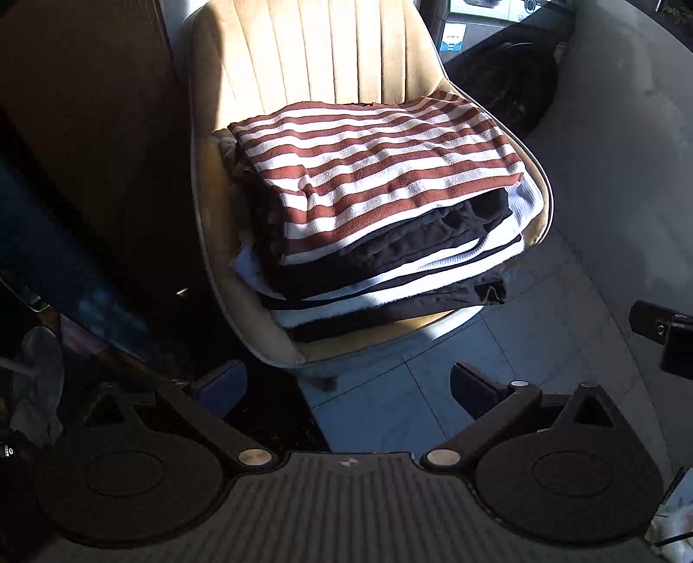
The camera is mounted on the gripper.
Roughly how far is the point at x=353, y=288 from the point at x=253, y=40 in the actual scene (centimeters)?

45 centimeters

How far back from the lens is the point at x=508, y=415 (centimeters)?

7 centimeters

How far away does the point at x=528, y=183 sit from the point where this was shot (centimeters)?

44 centimeters

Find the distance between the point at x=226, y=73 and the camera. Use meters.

0.43 meters

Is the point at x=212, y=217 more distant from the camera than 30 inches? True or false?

False

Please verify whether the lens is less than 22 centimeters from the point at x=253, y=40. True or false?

False

